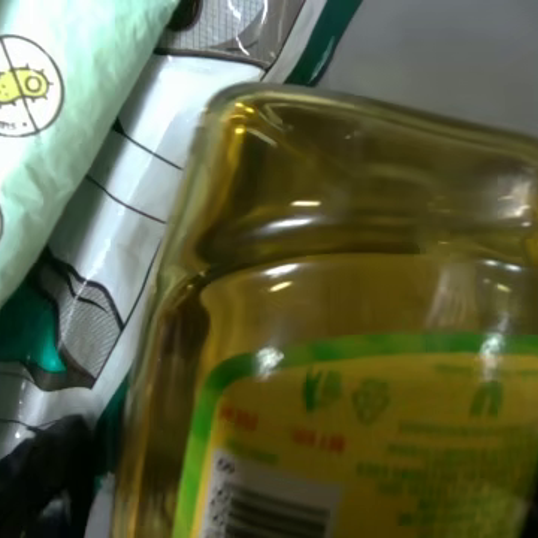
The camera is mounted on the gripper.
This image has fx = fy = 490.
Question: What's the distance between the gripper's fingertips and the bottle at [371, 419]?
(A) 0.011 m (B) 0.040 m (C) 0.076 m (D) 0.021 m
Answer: B

